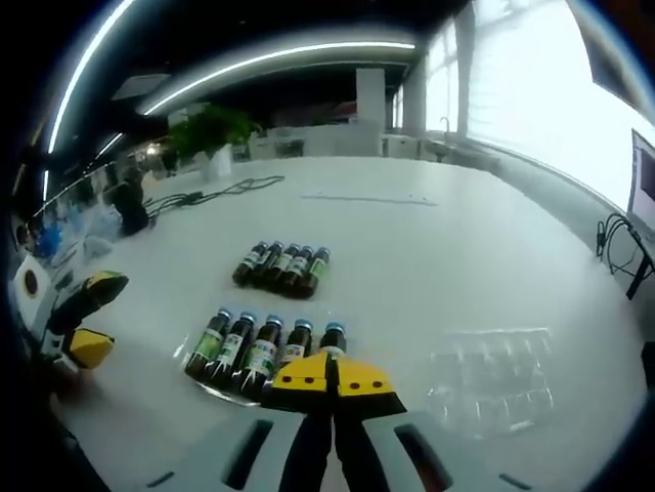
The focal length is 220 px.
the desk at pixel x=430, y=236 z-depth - 30.2 centimetres
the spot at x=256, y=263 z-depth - 22.6 centimetres
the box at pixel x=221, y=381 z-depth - 10.8 centimetres
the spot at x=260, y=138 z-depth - 403.8 centimetres
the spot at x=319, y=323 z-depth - 17.9 centimetres
